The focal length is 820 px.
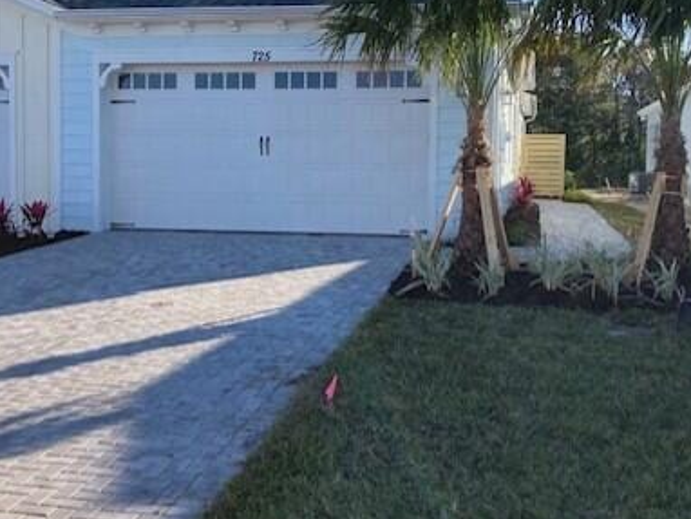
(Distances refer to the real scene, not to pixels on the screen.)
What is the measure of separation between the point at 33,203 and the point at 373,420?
30.3 ft

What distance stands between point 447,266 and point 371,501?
483cm

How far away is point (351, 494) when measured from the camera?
357cm

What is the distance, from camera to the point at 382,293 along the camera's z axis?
7.88m

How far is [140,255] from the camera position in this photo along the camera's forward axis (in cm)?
1018

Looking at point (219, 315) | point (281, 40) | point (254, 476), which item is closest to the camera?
point (254, 476)

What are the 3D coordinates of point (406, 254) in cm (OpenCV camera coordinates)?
(76, -7, 1037)

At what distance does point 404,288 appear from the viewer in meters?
7.91

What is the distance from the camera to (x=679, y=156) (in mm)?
7724

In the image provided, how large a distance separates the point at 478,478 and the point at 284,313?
3.62 meters

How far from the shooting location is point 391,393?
4942 mm

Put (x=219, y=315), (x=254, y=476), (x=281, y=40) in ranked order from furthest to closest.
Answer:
(x=281, y=40) > (x=219, y=315) > (x=254, y=476)

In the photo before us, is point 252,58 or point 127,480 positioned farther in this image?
point 252,58

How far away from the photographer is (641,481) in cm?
371

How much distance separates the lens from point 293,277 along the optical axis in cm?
884

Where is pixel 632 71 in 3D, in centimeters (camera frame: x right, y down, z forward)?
(303, -199, 862)

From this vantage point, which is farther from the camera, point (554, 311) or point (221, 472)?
point (554, 311)

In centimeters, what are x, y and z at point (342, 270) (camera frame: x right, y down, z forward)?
(-3, 12, 924)

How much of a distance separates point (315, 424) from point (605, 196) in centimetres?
2404

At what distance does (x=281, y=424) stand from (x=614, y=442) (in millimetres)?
1713

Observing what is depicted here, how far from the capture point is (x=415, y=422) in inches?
175

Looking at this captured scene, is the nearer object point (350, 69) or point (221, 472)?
point (221, 472)

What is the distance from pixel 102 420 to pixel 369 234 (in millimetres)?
7708
